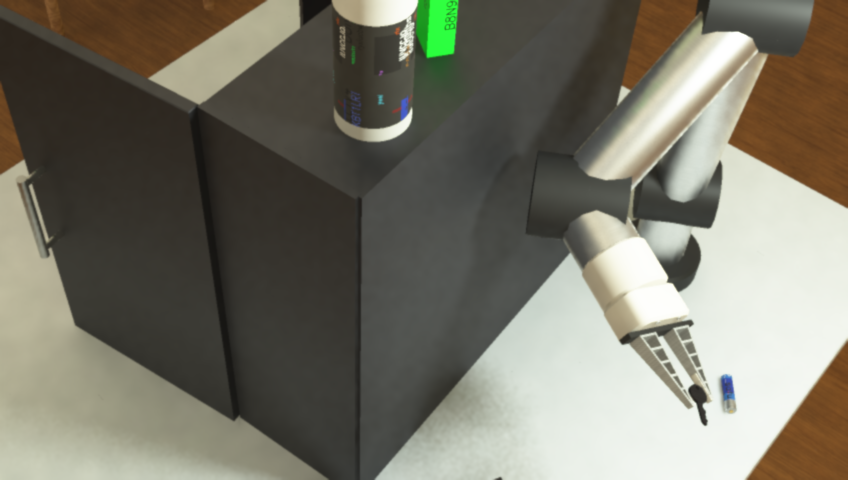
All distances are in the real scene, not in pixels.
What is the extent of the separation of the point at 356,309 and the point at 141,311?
1.220 feet

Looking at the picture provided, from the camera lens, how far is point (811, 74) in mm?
2918

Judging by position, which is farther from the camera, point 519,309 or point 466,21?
point 519,309

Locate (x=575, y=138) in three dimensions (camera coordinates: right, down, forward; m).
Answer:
(0.176, -0.118, 1.358)

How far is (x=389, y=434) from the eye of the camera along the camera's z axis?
131.7 cm

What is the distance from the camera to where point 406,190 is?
3.352ft

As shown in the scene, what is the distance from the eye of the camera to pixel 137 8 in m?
2.965

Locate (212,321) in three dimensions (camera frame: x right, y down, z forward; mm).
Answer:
(-226, 87, 1249)

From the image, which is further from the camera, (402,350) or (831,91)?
(831,91)

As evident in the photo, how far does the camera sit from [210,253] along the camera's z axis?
3.792ft

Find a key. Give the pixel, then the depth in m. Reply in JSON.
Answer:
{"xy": [699, 398], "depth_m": 1.101}

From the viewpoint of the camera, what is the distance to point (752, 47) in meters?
1.124

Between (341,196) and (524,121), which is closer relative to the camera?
(341,196)

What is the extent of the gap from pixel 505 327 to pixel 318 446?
31.8cm

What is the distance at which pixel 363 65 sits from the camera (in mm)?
933

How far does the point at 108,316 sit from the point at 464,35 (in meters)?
0.585

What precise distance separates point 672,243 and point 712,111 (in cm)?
28.8

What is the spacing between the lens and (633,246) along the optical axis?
1131 mm
